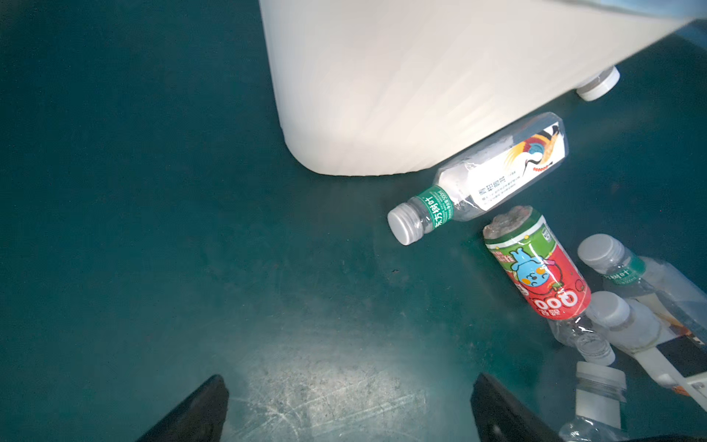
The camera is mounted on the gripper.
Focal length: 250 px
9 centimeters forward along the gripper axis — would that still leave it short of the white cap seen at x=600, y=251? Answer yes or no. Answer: yes
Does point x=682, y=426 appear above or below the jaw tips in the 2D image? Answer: below
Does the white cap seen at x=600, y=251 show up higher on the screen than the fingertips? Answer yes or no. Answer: yes
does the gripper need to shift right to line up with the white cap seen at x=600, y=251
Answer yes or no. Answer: yes
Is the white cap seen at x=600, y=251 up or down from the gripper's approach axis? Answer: down
